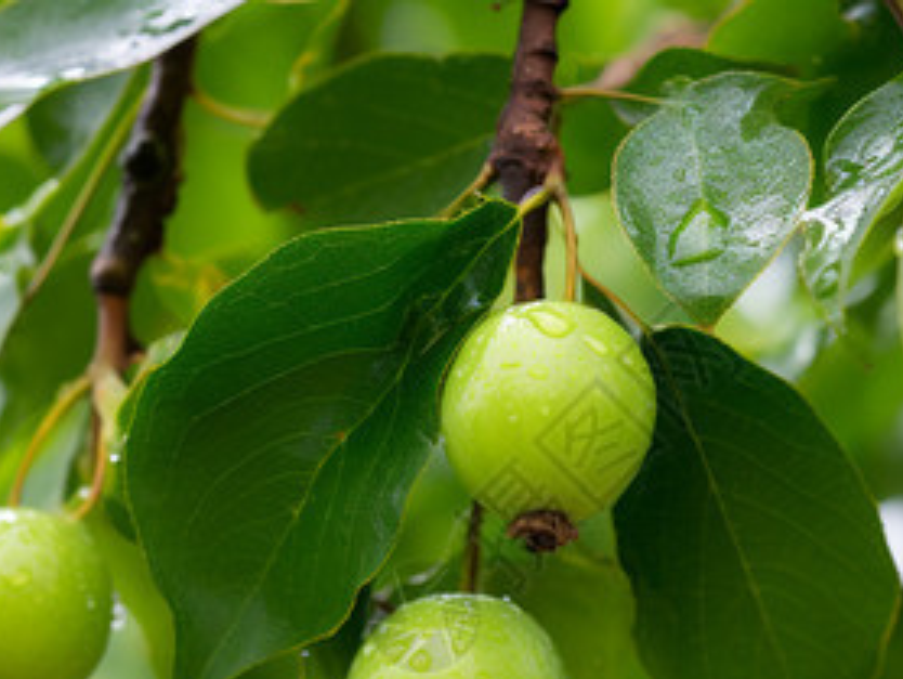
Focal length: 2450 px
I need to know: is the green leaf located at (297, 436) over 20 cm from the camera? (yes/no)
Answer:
Yes.
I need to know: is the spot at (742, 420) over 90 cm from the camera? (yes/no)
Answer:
No.
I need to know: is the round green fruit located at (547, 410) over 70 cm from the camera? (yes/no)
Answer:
No.
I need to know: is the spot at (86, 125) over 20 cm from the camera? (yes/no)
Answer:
Yes.
